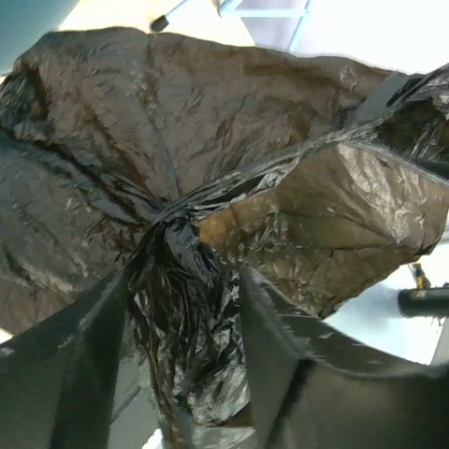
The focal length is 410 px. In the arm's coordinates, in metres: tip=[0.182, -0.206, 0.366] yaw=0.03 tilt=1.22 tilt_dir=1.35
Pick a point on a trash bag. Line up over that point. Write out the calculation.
Trash bag: at (152, 142)
Spot straight below the gripper: (159, 282)
Error right in the image: about -0.002 m
Error up in the image: about 0.064 m
Image right, in the arm's axes = (cos(yaw), sin(yaw)) = (cos(0.03), sin(0.03)) = (1.000, 0.030)
Image up, in the arm's axes = (-sin(yaw), cos(yaw)) = (-0.030, 1.000)
Move = error right * image right + error up * image up = -0.002 * (1.000, 0.030) + 0.064 * (-0.030, 1.000) = (-0.004, 0.064) m
New position = tip + move = (0.182, -0.206) + (-0.004, 0.064) = (0.178, -0.142) m
Distance to move = sqrt((-0.004)^2 + 0.064^2) = 0.064 m
Lined up to begin with (within 0.02 m)? 0.064 >= 0.02, so no
